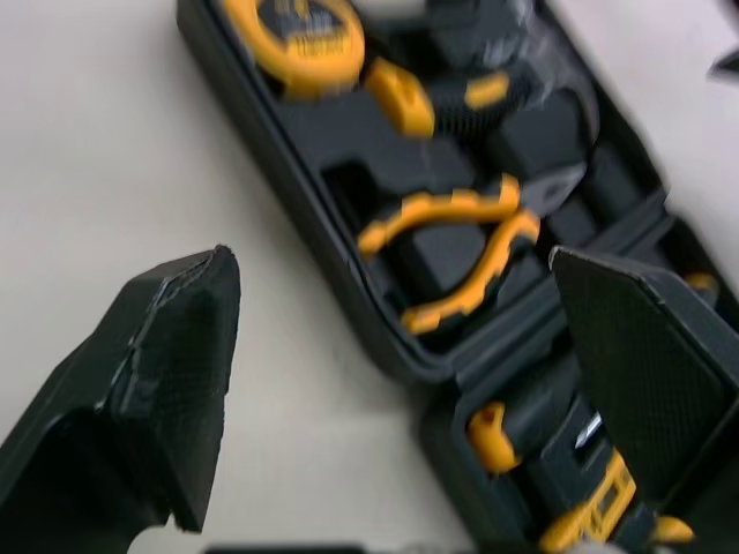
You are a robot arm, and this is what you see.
Check whether the spot at [470, 34] lies at a greater depth than the spot at [232, 199]. Reply YES or NO.
YES
Find the distance between the spot at [310, 206] and the camera. A rough figure will do. Use a full sentence.
From the look of it, the spot at [310, 206] is 173 mm from the camera.
Quick one: the spot at [438, 64] or the spot at [534, 358], which is farther out from the camera? Use a full sentence.
Comparing how far the spot at [534, 358] and the spot at [438, 64] are from the camera, the farther is the spot at [438, 64].
From this vantage point, how far off is the spot at [643, 253]? A rough figure will do. Use a full sentence.
The spot at [643, 253] lies at roughly 247 mm from the camera.
i need the depth for the spot at [157, 483]
A rough figure will do. Use a full sentence.
In camera coordinates, the spot at [157, 483] has a depth of 61 mm.
